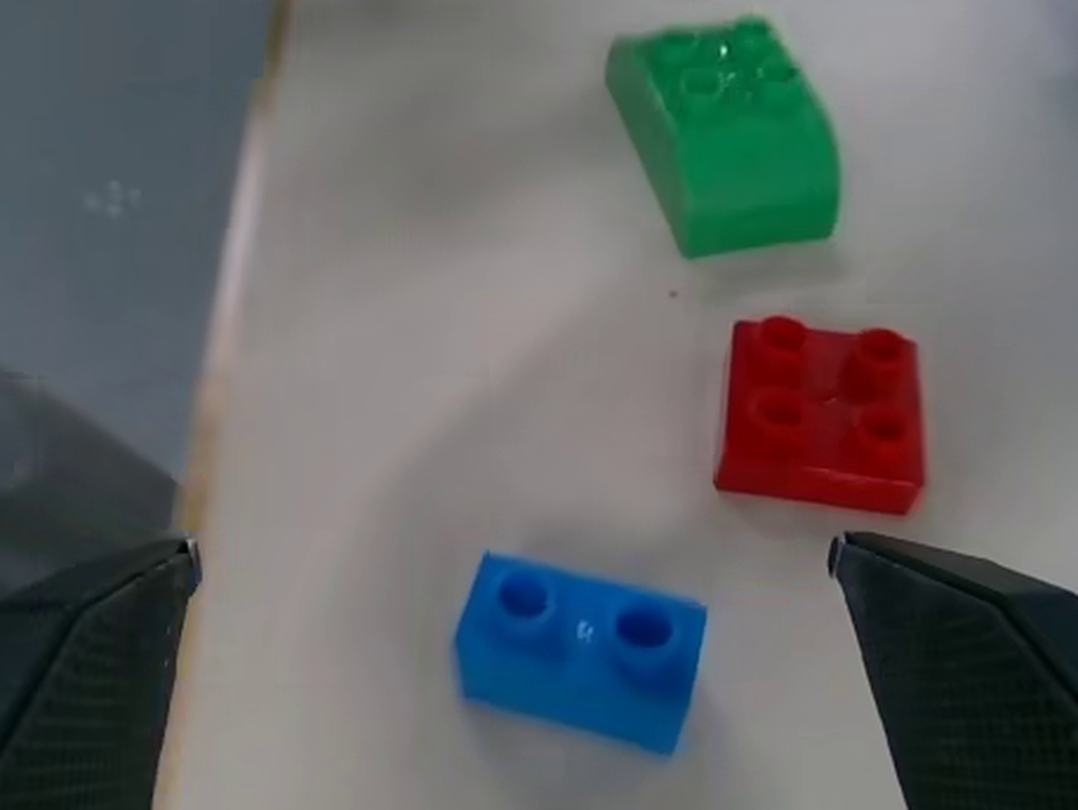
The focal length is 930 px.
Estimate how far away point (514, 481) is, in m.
0.18
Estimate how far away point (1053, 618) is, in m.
0.07
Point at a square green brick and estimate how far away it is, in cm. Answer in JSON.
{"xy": [728, 125], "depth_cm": 19.7}
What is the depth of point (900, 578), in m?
0.09
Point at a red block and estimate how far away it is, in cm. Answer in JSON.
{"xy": [822, 403], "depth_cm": 17.0}
